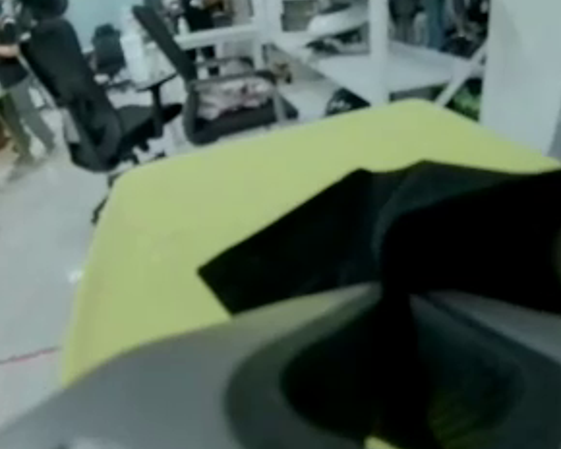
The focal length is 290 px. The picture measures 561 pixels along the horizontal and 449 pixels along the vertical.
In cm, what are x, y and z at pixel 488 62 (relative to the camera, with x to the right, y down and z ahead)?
(70.2, -54.8, 72.6)

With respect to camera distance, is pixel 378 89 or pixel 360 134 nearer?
pixel 360 134

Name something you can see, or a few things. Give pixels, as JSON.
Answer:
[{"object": "bag", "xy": [409, 217]}]

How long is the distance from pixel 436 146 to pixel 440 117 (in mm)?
119

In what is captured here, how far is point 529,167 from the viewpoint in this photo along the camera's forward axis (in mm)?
302

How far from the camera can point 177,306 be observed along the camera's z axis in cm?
30.3

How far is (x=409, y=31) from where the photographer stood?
307.5cm

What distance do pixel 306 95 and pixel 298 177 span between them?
6.865ft

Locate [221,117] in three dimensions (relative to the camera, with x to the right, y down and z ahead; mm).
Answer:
(-282, -464, 1303)

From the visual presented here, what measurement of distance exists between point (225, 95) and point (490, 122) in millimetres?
1161

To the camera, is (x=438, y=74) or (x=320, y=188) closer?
(x=320, y=188)

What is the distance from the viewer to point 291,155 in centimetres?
46.3

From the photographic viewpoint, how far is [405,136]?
43.7 cm

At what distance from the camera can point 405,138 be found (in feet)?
1.427

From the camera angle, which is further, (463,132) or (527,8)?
(527,8)

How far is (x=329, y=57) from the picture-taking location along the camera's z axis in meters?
1.225

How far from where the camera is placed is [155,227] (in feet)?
1.311

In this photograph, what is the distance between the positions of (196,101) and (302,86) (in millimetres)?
1638
